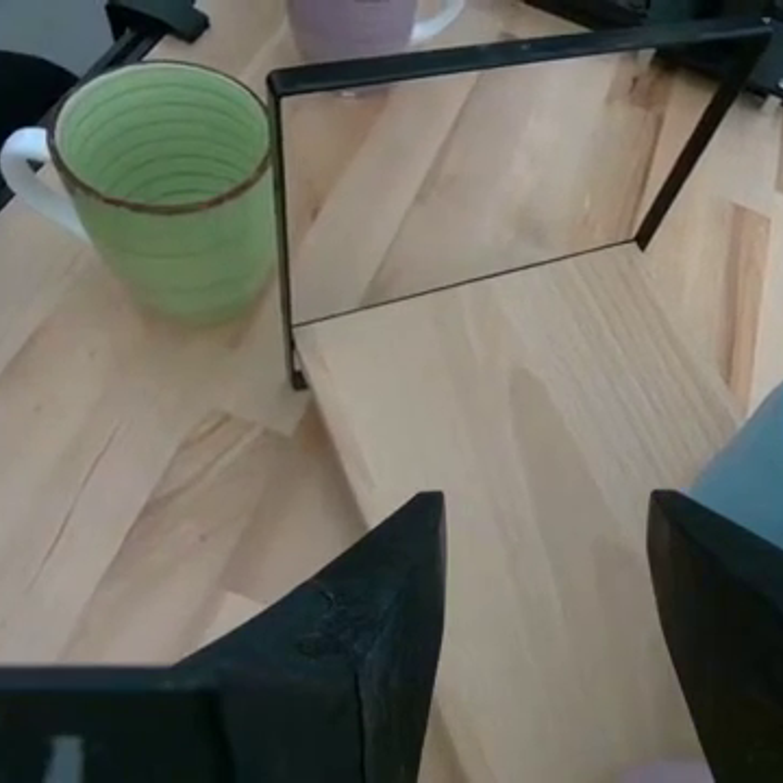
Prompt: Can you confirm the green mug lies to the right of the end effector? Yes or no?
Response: no

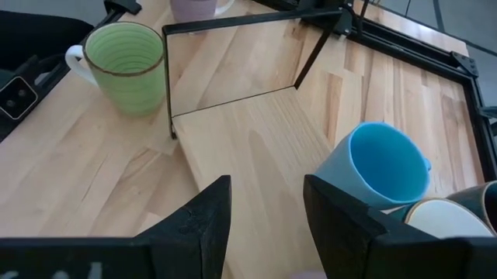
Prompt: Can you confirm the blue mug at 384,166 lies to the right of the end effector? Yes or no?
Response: yes

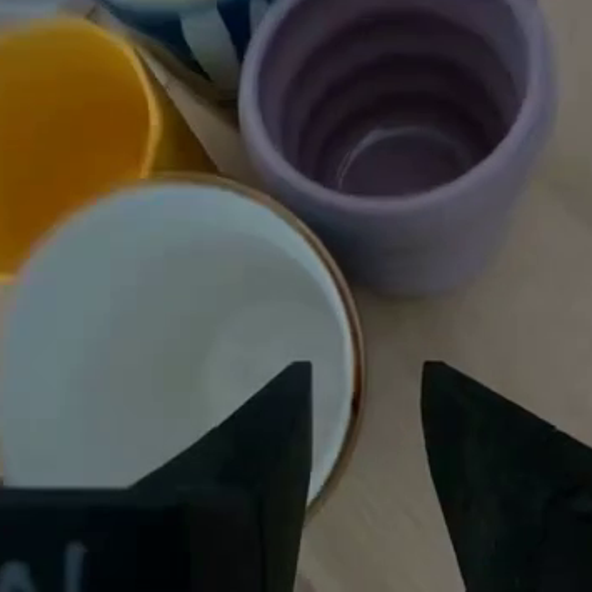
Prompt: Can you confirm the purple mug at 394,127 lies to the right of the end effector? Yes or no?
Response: yes

